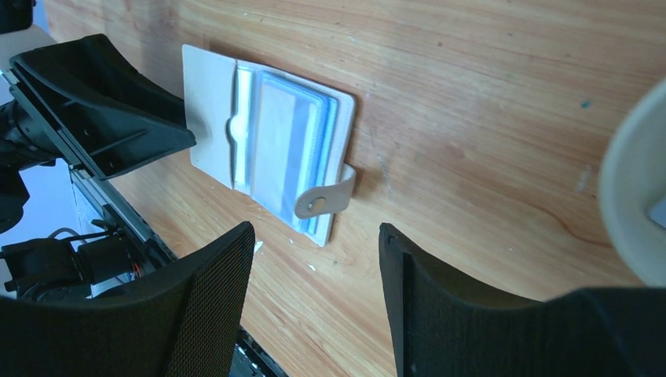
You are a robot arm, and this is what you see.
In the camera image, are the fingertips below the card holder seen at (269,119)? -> Yes.
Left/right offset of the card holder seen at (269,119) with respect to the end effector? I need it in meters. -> 0.035m left.
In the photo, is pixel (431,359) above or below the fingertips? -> Below.
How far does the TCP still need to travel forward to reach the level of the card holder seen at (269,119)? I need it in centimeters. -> About 10.1cm.
